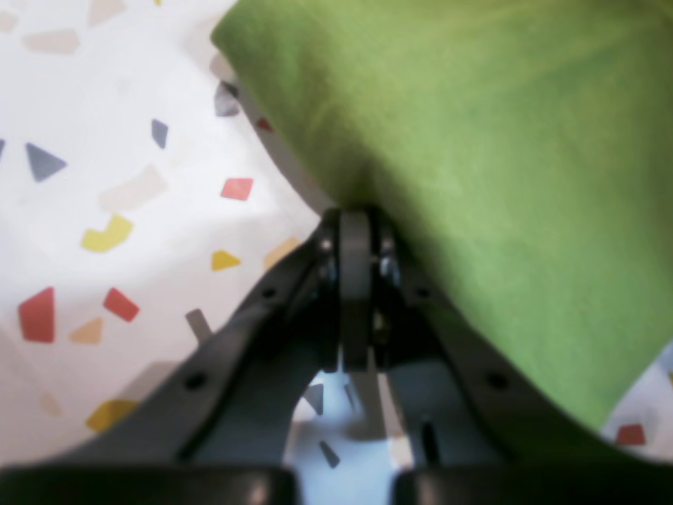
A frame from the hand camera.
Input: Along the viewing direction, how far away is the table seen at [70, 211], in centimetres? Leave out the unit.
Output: 10.4
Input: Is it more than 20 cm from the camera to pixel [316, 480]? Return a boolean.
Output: False
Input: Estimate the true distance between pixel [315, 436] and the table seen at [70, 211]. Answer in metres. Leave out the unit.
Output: 0.094
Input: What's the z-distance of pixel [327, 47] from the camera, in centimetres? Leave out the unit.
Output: 10.0
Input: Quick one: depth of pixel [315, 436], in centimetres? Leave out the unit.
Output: 11.5
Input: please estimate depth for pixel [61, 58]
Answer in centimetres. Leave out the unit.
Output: 10.5
